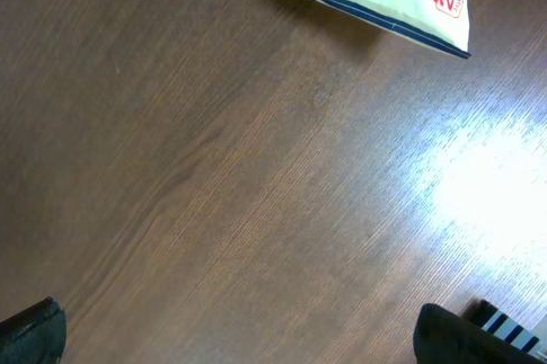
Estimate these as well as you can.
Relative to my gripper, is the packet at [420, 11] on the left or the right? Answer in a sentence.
Relative to the end effector, the packet at [420, 11] falls on the right.
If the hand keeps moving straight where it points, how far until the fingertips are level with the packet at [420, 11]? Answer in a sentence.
Depth-wise, along the approach, the packet at [420, 11] lies in front of the fingers by 233 millimeters.
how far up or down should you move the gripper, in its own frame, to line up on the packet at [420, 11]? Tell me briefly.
Move the gripper 78 millimeters up.
